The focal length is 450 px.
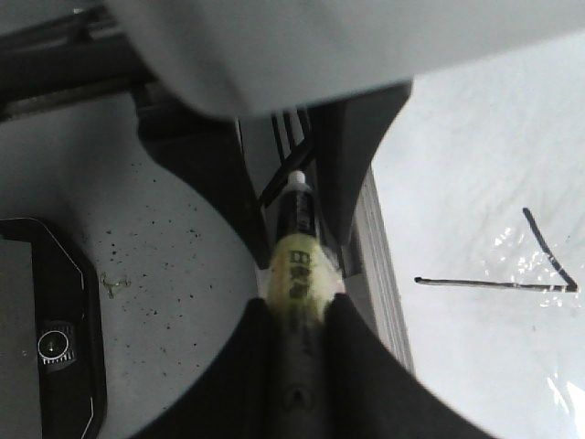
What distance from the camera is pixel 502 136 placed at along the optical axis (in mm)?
257

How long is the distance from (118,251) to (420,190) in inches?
35.07

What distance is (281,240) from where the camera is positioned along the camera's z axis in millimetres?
141

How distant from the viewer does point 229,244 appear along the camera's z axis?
110.7 cm

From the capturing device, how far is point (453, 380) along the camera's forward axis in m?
0.255

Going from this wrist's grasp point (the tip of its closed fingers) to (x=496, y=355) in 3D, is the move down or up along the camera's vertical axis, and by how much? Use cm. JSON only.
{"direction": "down", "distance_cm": 4.7}

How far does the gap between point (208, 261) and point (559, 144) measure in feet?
3.030

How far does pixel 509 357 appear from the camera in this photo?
0.792 feet

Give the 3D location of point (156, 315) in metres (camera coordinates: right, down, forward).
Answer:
(-0.313, 0.238, 1.008)

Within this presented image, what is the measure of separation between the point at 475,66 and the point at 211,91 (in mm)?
261

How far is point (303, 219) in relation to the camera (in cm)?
14.8

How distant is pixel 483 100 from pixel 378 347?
22.1cm

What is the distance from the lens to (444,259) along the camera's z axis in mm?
266

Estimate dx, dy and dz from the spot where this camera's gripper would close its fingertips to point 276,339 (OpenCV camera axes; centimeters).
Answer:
(-0.5, -0.1, -1.2)

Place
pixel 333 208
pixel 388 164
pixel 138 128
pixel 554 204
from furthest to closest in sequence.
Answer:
1. pixel 388 164
2. pixel 554 204
3. pixel 333 208
4. pixel 138 128

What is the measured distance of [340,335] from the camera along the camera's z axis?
0.092 meters

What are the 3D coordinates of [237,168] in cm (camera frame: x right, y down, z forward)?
(-1.6, -1.1, 12.2)

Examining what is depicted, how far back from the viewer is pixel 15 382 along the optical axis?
683 millimetres

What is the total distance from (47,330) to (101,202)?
350 millimetres

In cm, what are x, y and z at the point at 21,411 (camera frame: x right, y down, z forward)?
(-42.1, 30.8, 68.9)

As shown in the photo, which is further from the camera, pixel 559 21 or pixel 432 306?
pixel 432 306

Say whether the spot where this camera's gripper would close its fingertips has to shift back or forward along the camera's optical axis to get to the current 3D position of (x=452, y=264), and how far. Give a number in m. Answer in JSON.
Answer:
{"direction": "forward", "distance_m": 0.146}

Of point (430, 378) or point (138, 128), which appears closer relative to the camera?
point (138, 128)

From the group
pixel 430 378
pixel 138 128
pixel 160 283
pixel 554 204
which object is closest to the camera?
pixel 138 128

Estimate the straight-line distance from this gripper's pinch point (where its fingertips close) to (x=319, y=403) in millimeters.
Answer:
27

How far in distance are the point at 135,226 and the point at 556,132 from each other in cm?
96.3

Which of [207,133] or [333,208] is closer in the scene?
[207,133]
